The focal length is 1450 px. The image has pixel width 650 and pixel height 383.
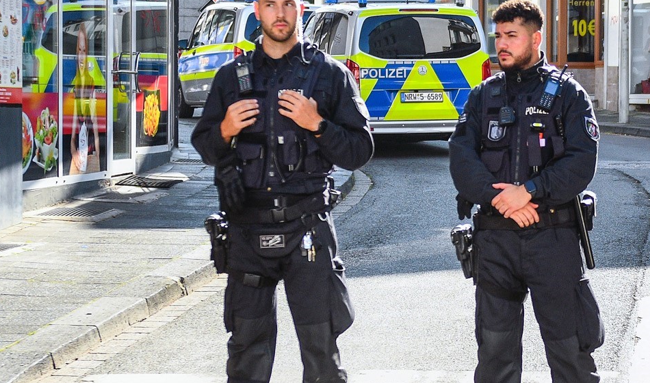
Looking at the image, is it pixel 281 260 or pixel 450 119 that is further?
pixel 450 119

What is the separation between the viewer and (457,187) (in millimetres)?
5022

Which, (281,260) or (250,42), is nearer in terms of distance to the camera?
(281,260)

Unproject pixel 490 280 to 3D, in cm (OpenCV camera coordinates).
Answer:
(59, 31, 510)

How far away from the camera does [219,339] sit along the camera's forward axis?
310 inches

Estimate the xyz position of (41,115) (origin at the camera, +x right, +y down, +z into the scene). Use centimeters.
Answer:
(-257, -69, 1321)

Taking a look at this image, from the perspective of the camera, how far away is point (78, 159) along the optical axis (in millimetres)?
13968

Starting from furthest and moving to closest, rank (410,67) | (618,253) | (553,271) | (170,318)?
1. (410,67)
2. (618,253)
3. (170,318)
4. (553,271)

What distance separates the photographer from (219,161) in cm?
520

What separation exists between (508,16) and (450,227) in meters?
7.10

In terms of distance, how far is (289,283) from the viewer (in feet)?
17.0

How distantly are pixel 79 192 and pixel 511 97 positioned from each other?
30.7ft

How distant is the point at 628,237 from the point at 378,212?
109 inches

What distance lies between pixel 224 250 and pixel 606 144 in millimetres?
16364

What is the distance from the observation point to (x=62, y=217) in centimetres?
1238

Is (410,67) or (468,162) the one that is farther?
(410,67)

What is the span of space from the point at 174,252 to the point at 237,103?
17.7 feet

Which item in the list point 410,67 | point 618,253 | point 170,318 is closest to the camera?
point 170,318

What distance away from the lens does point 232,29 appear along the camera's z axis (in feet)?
76.3

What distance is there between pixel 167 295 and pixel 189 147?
11.0 metres

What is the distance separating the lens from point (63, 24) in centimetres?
1356

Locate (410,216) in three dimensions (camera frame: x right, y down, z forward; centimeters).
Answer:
(76, 22, 1286)

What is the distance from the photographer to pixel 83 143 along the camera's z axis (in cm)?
1408
